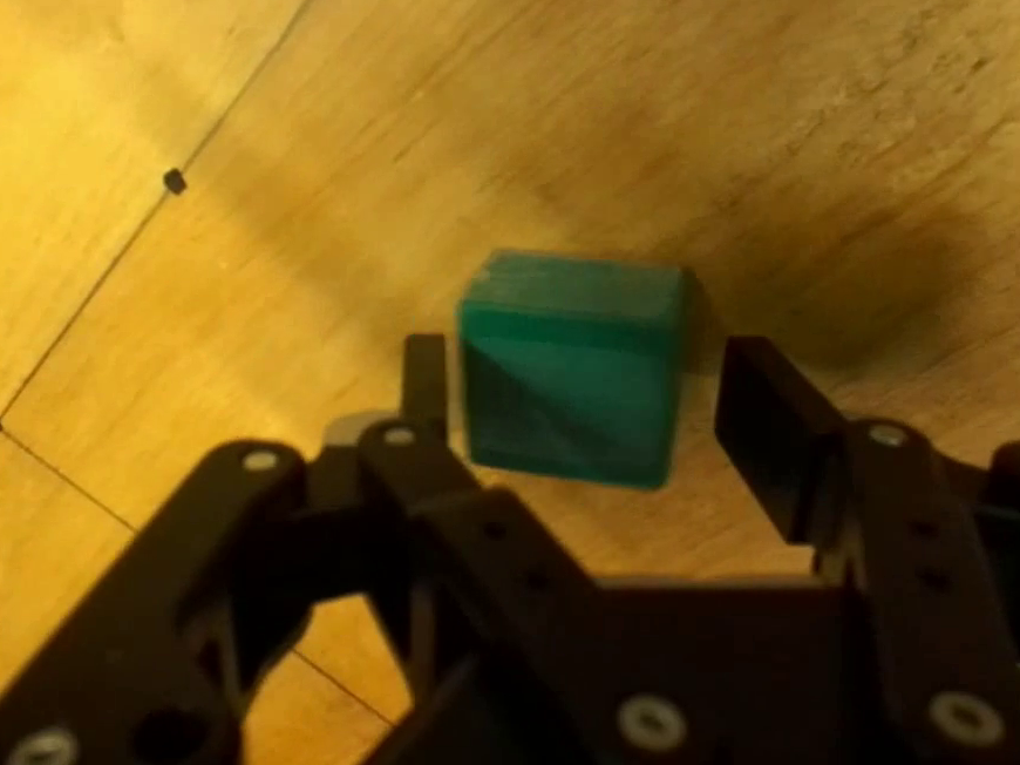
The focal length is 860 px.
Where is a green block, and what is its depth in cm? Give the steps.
Position in the image: (571, 391)
Endpoints: (458, 350), (682, 382)
Size in the image = √((682 - 458)² + (382 - 350)²) = 226 px
True size ≈ 4.0 cm
Depth = focal length × true size / size in the image = 860 × 4.0 / 226 = 15.2 cm
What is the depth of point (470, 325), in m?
0.15
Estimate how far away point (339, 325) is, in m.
0.21
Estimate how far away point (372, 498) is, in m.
0.11
